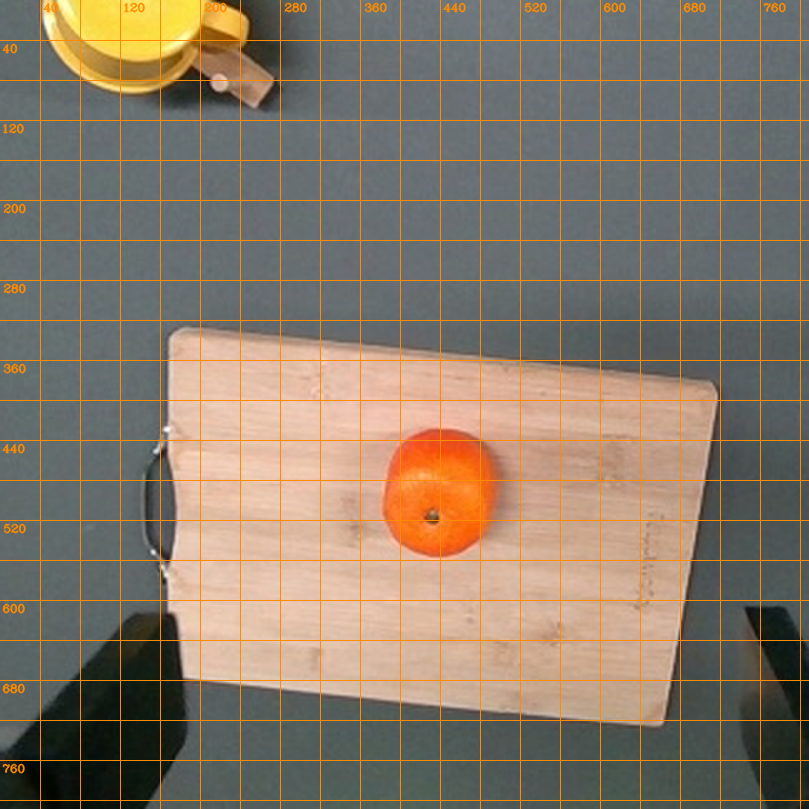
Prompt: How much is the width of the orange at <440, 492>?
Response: 2.5 inches

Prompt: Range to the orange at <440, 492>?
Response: 21.0 inches

